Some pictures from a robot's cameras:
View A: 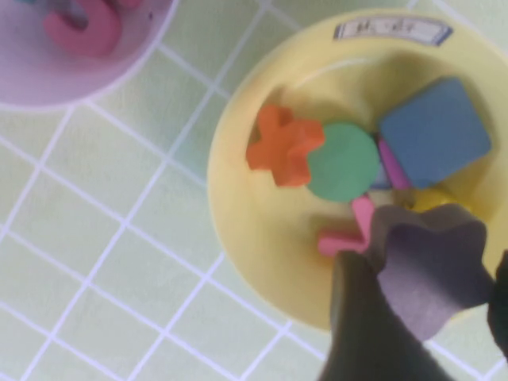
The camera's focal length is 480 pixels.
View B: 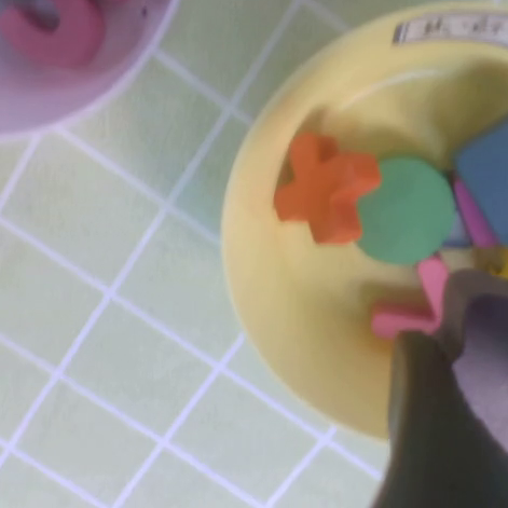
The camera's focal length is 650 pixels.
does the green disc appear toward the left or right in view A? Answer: right
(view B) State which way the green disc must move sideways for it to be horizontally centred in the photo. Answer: left
